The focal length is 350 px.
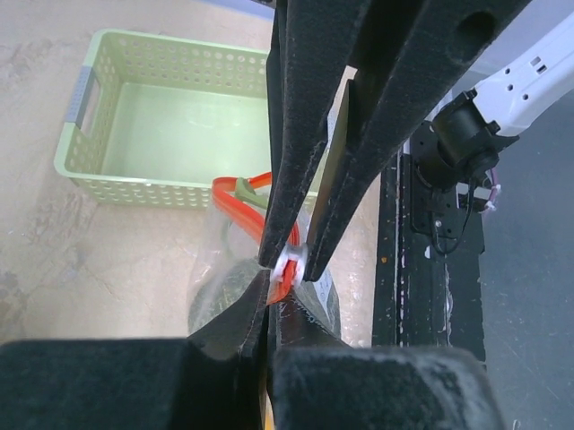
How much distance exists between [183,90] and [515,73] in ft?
1.372

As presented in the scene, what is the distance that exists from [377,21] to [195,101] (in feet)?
1.554

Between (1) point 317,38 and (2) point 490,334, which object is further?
(2) point 490,334

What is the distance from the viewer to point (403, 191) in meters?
0.509

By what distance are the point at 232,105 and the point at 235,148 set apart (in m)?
0.075

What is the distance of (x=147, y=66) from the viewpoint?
1.536ft

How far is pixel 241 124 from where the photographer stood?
19.84 inches

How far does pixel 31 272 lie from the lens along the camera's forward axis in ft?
1.235

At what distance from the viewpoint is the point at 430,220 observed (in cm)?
49.0

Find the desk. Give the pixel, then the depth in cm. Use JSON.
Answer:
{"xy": [54, 270], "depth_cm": 38.1}

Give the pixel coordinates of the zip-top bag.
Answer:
(213, 255)

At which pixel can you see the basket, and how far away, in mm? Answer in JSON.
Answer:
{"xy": [162, 188], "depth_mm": 370}

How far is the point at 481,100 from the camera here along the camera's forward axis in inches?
15.26

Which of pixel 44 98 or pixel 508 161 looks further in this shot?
pixel 508 161

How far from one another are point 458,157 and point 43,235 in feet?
1.613

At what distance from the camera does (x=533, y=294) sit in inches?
18.85

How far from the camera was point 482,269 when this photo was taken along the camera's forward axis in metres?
0.479

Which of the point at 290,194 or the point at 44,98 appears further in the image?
the point at 44,98

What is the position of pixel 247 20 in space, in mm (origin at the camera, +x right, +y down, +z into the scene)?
(-75, -341, 596)

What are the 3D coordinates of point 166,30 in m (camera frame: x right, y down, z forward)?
(-0.199, -0.298, 0.550)

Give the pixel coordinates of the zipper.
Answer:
[238,206]
